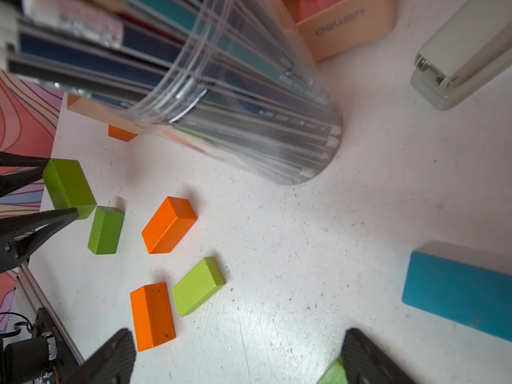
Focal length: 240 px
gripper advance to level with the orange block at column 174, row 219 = 0.157 meters
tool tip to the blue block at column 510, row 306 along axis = 0.026 meters
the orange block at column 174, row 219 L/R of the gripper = left
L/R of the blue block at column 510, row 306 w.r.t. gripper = right
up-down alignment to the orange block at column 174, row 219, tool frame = 0.040 meters down
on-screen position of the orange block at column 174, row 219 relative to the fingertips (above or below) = above
